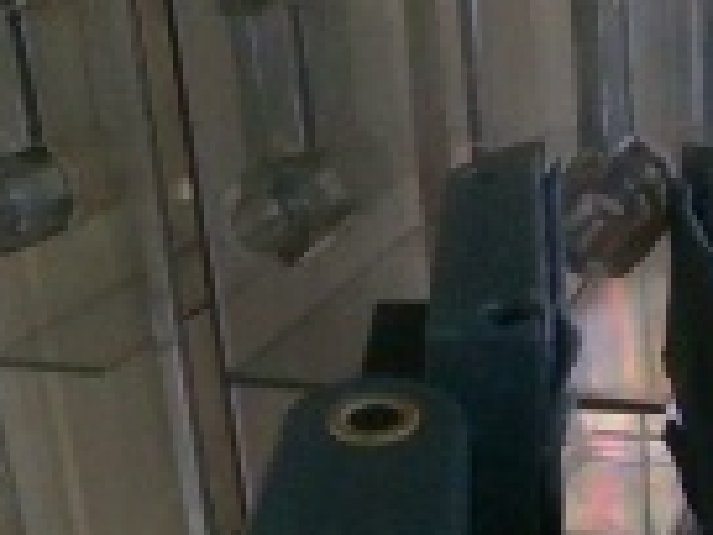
(1) Which is further into the scene, the point at <18, 427> or the point at <2, 212>?
Solution: The point at <18, 427>
(2) What is the depth value of the point at <159, 138>?
Solution: 12.7 cm
(3) Please determine how far apart the point at <322, 144> and the point at <159, 138> are.
Solution: 1.9 cm
(4) Estimate the distance between the camera and the point at <322, 144>.
Solution: 12.1 cm
(5) Give me the range from the camera to the point at <249, 380>.
Solution: 12.2 cm
